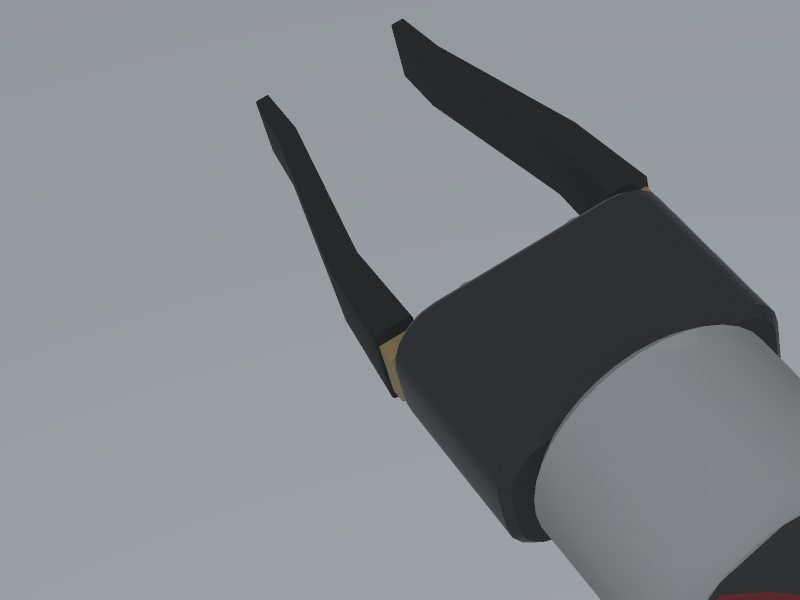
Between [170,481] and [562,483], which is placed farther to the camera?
[170,481]

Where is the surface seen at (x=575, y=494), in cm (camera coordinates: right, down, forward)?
(4.2, 4.7, 49.9)

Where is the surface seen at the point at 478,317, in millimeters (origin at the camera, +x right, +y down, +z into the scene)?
(20, 4, 534)

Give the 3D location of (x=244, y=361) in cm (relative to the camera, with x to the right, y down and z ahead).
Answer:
(-6.3, 2.5, 83.9)

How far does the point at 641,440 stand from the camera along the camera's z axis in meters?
0.488

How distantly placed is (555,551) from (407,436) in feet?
0.248

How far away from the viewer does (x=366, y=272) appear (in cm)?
56.5

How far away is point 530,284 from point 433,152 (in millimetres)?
367

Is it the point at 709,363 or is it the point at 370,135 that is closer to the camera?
the point at 709,363

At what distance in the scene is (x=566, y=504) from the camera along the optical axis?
1.650 feet

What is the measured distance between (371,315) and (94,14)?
0.431 metres

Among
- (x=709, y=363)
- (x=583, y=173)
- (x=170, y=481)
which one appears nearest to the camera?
(x=709, y=363)

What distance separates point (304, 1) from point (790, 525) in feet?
1.772

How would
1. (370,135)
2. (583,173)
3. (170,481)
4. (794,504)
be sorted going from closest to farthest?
(794,504)
(583,173)
(170,481)
(370,135)

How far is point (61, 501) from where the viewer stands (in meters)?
0.802

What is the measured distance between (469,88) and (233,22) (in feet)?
1.166

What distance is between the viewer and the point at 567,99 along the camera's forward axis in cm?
91.7

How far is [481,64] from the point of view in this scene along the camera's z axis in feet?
3.044

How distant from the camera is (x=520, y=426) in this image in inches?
20.13

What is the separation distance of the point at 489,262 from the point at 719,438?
39.1 cm

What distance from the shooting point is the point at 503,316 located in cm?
53.3

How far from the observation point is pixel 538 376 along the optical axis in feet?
1.702
